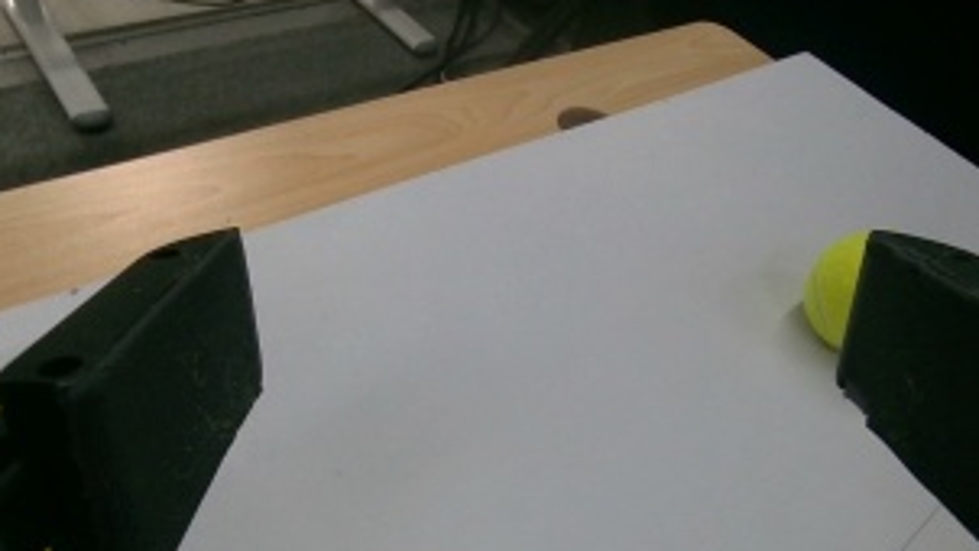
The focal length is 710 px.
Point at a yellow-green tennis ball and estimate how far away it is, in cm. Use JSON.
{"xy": [828, 299], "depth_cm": 35.6}
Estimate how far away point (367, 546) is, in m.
0.259
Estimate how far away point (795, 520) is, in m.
0.305
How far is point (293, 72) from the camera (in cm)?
164.2
